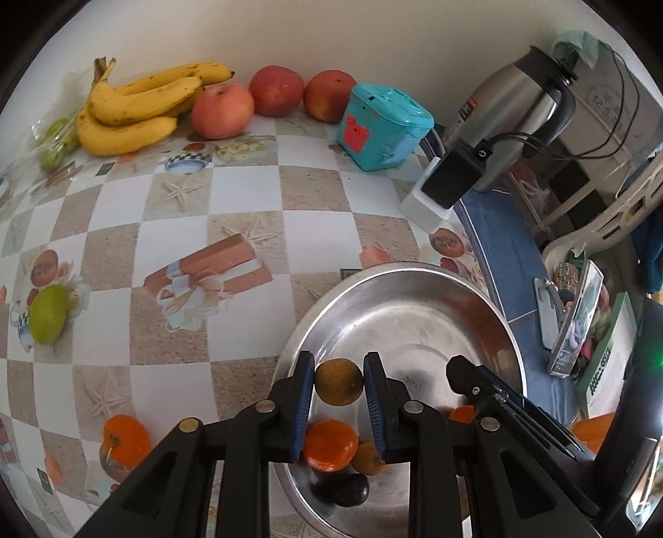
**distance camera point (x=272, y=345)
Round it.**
I'd say 17 cm.

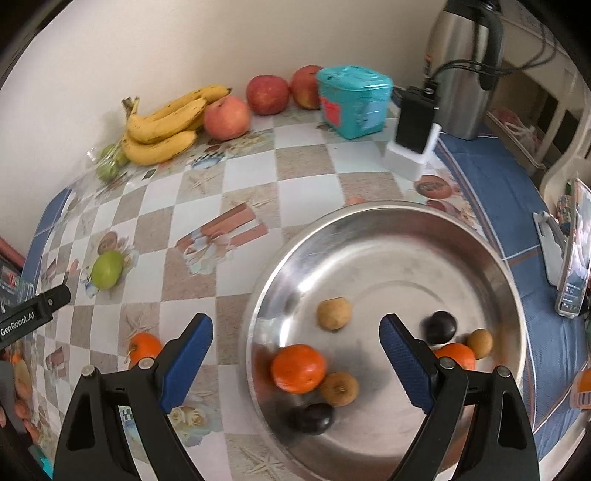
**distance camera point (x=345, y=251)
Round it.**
I'd say 19 cm.

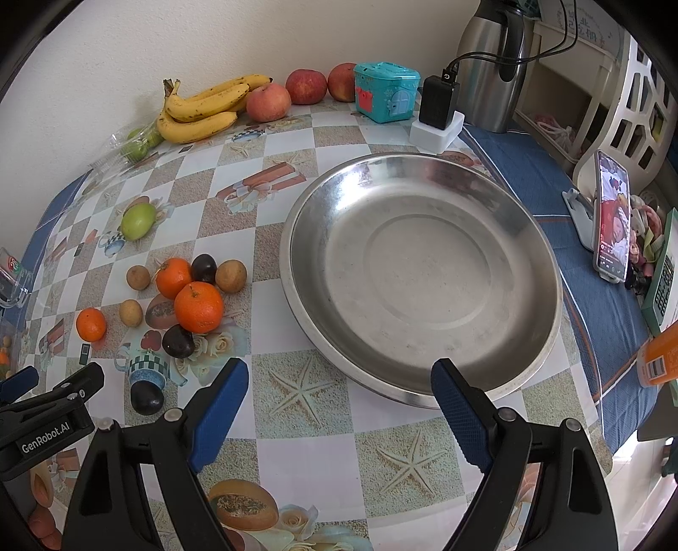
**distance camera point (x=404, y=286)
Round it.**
I'd say 20 cm.

